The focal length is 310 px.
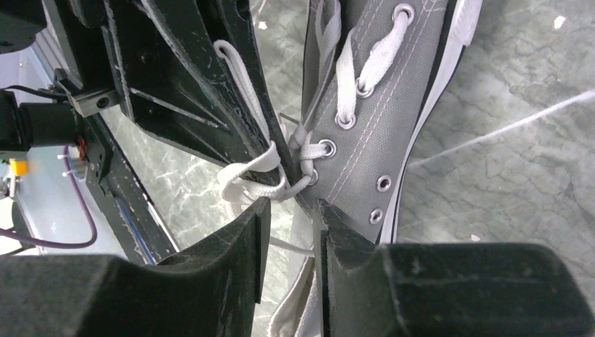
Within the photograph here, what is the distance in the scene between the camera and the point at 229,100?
12.1 centimetres

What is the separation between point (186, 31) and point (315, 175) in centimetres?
7.9

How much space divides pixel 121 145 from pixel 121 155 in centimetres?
1.3

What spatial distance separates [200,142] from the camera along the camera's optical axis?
0.150m

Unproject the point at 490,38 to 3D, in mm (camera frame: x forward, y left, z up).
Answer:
(146, -91, 62)

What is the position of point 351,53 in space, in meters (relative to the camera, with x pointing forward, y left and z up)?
(0.132, -0.021, 0.049)

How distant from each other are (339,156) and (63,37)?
0.122m

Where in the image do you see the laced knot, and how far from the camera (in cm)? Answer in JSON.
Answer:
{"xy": [303, 151], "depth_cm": 14.3}

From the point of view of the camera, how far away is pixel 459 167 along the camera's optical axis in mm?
163

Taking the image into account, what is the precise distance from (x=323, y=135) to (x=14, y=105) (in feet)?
1.506

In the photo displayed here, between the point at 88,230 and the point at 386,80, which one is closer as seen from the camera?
the point at 386,80

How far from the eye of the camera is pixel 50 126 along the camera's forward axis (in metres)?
0.411

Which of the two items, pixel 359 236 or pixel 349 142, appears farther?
pixel 349 142

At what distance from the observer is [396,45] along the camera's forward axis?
0.126m

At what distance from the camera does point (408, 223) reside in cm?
18.4

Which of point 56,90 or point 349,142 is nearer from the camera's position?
point 349,142

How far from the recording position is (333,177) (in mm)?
144

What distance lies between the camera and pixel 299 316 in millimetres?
163
